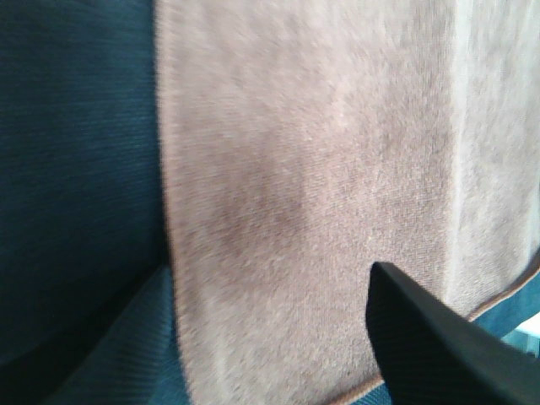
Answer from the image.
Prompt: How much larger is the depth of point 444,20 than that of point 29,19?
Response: About 9.6 cm

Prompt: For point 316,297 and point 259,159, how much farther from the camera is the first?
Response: About 2.7 cm

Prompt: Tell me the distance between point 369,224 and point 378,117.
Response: About 4.5 cm

